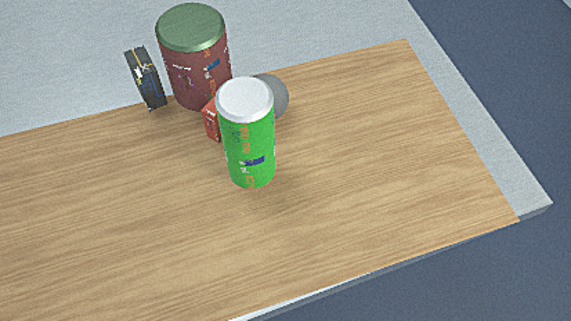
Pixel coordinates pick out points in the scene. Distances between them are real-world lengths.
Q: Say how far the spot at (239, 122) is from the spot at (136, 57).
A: 0.198 m.
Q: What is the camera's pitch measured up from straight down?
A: 31 degrees.
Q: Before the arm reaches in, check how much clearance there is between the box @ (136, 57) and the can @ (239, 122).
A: 0.112 m.
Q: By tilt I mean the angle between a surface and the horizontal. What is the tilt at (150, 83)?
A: 90 degrees.
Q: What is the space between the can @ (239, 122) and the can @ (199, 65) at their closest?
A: 0.068 m.
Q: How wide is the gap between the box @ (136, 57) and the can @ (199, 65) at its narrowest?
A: 0.010 m.
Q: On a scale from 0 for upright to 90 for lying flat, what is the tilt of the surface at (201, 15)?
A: 90 degrees.
